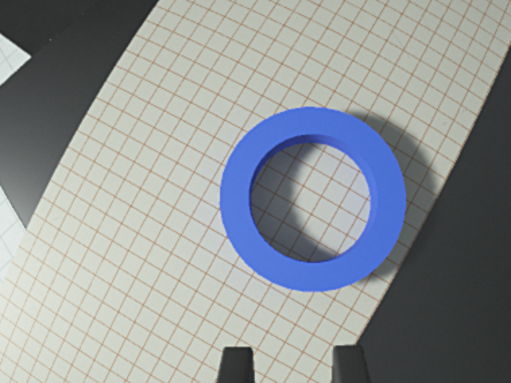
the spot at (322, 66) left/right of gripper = Right
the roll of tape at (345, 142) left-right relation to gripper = Right
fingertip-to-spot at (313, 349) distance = 0.18 metres
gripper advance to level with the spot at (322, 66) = 0.22 metres
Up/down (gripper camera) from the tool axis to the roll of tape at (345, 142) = Up
